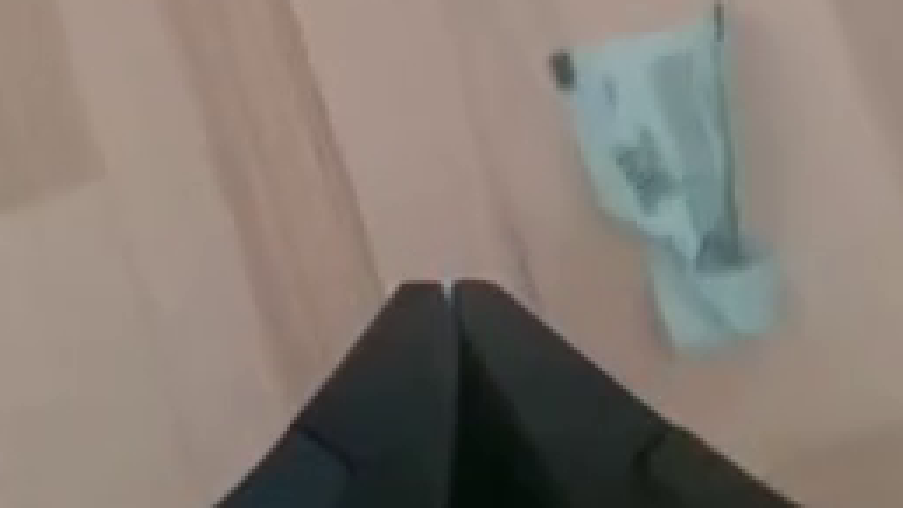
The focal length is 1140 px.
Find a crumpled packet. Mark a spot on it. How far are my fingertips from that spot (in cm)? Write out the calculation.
Where the fingertips would meet: pixel (453, 349), depth ≈ 10.9 cm
Crumpled packet: pixel (670, 173), depth ≈ 19.8 cm
Forward = object depth - fingertip depth = 19.8 - 10.9 = 8.9 cm
Right of the fingertips ≈ 4.6 cm
Down from the fingertips ≈ -1.5 cm
Straight-line distance = √(forward² + right² + down²) = √(8.9² + 4.6² + (-1.5)²) = 10.1 cm
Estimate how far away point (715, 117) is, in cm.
19.6
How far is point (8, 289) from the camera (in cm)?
22.5
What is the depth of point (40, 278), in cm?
22.4
